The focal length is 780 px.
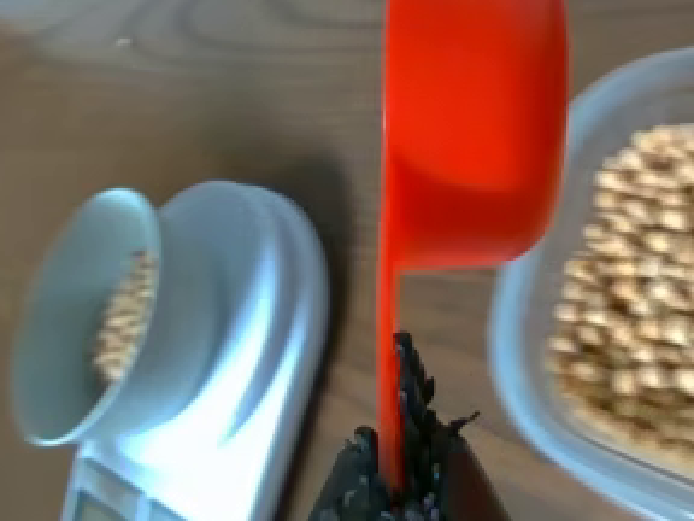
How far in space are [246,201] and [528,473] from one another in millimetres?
183

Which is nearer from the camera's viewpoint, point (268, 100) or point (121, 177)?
point (268, 100)

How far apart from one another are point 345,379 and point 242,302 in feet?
0.190

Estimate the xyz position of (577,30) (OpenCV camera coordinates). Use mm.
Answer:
(96, -96, 319)

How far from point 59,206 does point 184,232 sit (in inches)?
10.70

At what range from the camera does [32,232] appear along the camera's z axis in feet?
2.120

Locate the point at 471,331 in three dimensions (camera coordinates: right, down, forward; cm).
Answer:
(5.0, 2.8, 31.1)

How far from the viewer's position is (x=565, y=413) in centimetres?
20.2

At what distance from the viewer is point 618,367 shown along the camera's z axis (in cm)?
20.3

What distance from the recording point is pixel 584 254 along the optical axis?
0.719 feet

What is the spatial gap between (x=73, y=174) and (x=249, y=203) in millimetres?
303

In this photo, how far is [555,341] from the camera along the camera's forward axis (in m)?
0.214

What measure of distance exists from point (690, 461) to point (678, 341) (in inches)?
1.18

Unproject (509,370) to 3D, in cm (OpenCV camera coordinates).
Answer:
(4.4, 2.9, 20.9)

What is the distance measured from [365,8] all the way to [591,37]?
0.499ft

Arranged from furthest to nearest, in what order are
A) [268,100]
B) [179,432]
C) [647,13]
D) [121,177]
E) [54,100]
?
[54,100] > [121,177] > [268,100] > [179,432] > [647,13]

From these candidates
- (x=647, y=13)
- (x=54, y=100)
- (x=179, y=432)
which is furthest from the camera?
(x=54, y=100)

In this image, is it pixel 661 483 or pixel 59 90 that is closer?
pixel 661 483

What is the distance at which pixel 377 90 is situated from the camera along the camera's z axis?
1.305 feet

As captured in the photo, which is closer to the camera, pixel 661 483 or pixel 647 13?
pixel 661 483

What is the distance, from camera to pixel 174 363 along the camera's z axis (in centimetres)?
33.7

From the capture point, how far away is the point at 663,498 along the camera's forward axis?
0.563 feet

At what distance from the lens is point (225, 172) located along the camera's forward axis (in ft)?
1.552
